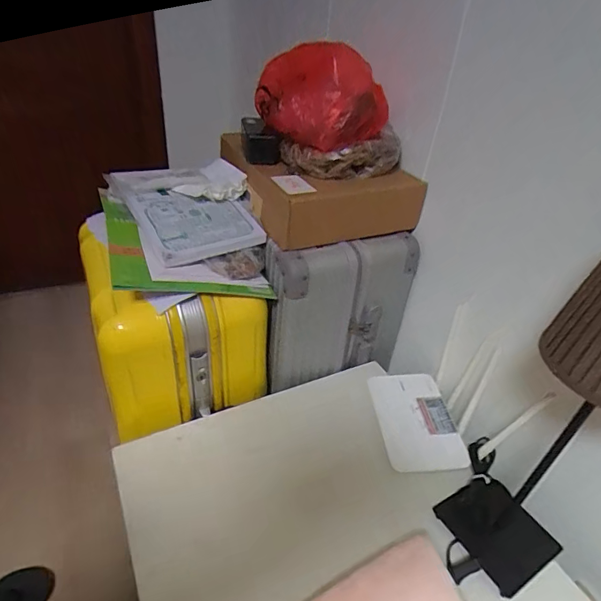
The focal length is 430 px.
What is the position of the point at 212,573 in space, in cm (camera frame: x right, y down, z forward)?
(-10.8, 33.5, 52.3)

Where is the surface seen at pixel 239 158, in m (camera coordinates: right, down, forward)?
(-0.129, -0.299, 0.896)

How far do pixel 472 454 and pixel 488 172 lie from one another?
44.6 centimetres

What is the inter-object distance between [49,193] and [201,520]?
2.668ft

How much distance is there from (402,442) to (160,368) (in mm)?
392

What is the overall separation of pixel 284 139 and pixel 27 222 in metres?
0.818

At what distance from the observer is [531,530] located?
22.58 inches

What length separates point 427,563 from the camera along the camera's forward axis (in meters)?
0.498

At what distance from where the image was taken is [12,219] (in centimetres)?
112.7

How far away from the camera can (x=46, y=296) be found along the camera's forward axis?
4.988 feet

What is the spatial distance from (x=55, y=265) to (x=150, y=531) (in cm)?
95.5

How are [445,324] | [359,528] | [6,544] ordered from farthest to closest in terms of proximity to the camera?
[6,544] → [445,324] → [359,528]

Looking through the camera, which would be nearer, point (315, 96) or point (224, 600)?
point (224, 600)

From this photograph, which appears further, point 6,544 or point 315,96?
point 6,544

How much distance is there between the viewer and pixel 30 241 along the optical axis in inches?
46.53

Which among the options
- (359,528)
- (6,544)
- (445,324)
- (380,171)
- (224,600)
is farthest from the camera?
(6,544)

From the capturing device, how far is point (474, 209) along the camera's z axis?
720 mm

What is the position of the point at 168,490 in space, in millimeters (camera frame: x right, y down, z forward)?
(-181, 261, 584)

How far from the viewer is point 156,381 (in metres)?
0.649

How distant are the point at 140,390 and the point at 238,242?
275mm

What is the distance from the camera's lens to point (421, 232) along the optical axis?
75.7 cm

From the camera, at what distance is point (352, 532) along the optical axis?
57.8cm

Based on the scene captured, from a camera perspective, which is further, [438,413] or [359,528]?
[438,413]
